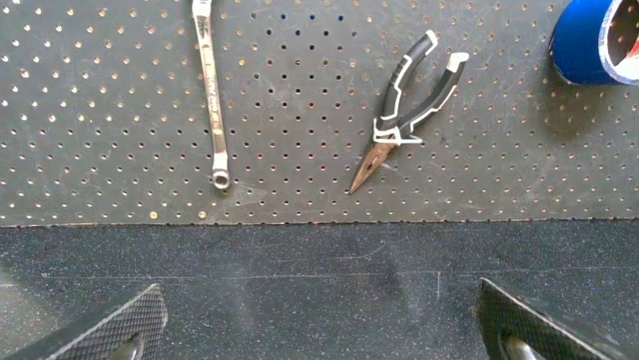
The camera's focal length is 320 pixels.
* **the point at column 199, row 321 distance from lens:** 254 mm
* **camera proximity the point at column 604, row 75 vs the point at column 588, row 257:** the point at column 604, row 75
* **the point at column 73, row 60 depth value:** 288 mm
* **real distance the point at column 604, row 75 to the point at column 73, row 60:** 463 mm
